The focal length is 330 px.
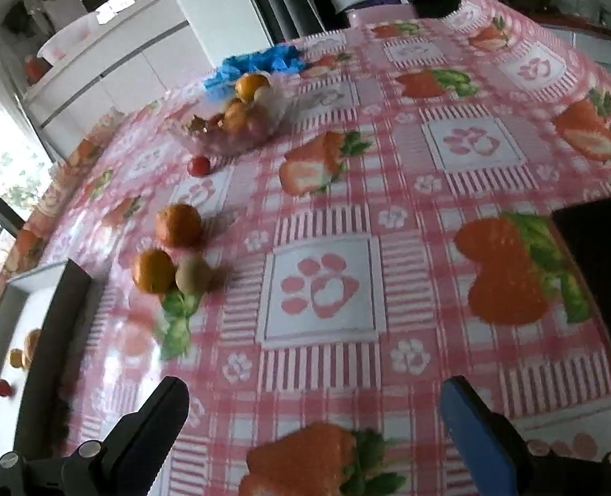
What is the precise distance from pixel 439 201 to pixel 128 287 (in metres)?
0.260

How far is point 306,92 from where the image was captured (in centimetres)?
37.3

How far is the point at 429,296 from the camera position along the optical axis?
16.7cm

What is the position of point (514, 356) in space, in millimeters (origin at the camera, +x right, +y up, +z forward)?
(104, -50, 131)

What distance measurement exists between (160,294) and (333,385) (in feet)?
0.515

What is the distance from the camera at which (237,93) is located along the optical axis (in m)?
0.328

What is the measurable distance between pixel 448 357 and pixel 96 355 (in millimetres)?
262

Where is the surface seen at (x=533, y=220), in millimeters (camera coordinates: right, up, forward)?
(146, 23, 173)

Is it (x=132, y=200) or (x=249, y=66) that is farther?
(x=249, y=66)

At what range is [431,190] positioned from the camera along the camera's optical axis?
21.3cm

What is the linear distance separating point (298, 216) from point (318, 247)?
36 millimetres

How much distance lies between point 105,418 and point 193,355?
93 millimetres

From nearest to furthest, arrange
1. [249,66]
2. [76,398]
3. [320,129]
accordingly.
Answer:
[76,398] < [320,129] < [249,66]

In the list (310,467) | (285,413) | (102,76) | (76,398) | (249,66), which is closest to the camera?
(310,467)

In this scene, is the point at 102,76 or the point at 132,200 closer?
the point at 132,200

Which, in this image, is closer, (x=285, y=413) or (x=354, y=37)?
(x=285, y=413)

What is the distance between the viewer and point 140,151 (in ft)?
1.490

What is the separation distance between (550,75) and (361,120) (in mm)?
227

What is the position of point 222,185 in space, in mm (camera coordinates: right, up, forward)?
(-78, 60, 299)

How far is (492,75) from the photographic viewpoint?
293 millimetres

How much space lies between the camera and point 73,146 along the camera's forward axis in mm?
1491

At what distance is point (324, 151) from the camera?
0.908ft

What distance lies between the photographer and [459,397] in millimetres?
85
